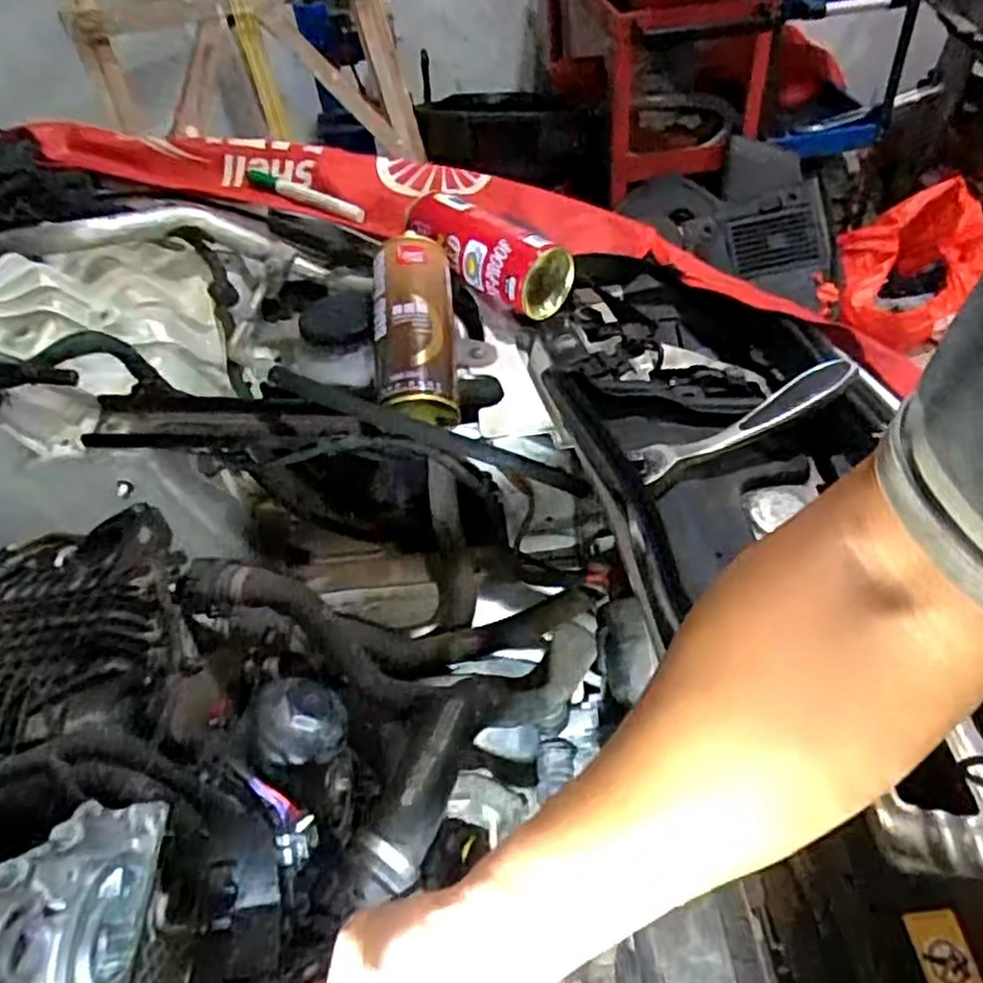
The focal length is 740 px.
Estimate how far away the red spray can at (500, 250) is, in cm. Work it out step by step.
Endpoints: (409, 210), (570, 294)
Actual size ≈ 16.4 cm
Size in pixels = √((570 - 409)² + (294 - 210)²) = 182 px
Depth = focal length × actual size / size in pixels = 740 × 16.4 / 182 = 66.7 cm
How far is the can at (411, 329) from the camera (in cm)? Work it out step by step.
Endpoints: (409, 233), (419, 420)
Actual size ≈ 15.1 cm
Size in pixels = √((419 - 409)² + (420 - 233)²) = 187 px
Depth = focal length × actual size / size in pixels = 740 × 15.1 / 187 = 59.8 cm
